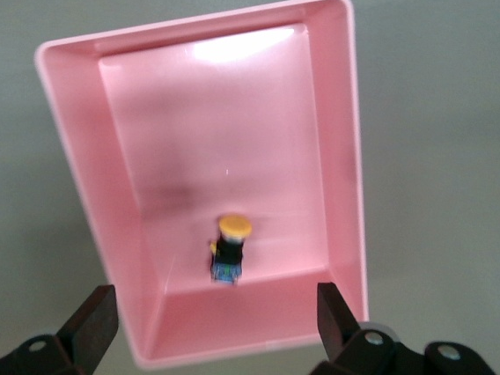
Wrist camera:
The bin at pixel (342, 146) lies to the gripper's right.
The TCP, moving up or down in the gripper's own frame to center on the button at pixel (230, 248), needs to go 7 cm down.
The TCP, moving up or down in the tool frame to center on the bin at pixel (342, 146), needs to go 6 cm up.
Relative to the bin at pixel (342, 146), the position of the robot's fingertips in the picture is lower.
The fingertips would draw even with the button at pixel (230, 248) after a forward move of 23 cm.
